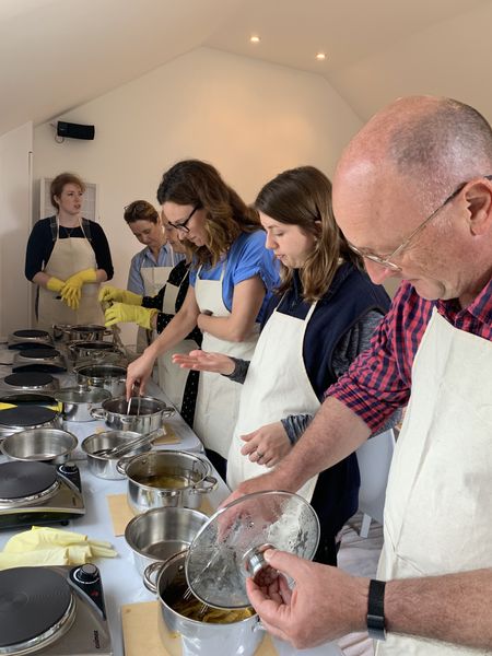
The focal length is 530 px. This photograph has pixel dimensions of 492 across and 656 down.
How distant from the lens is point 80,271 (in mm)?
3154

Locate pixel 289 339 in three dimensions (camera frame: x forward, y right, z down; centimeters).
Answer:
(137, 11, 3)

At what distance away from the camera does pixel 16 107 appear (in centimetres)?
271

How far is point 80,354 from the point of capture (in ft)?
7.47

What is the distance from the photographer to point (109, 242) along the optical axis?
13.2 ft

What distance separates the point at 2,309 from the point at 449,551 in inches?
134

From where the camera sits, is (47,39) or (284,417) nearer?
(284,417)

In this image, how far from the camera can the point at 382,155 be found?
0.66 metres

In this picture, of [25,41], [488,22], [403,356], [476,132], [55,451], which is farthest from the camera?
[488,22]

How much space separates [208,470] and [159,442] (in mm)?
331

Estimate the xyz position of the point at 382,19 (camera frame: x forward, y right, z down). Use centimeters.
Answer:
(336, 86, -196)

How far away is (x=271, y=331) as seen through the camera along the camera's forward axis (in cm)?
145

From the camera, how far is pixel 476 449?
0.71 metres

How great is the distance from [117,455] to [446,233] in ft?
3.03

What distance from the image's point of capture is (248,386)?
4.97ft

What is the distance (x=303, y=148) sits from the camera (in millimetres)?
4613

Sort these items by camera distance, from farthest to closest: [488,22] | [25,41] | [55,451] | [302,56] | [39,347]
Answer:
[302,56] > [488,22] > [39,347] > [25,41] > [55,451]

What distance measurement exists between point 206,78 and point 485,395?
4.01m

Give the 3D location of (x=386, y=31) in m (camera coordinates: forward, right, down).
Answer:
(3.56, 0.95, -2.00)

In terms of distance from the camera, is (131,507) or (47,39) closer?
(131,507)

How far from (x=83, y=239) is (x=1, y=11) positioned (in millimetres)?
1949

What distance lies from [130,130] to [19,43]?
2376 mm

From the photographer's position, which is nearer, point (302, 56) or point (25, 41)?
point (25, 41)
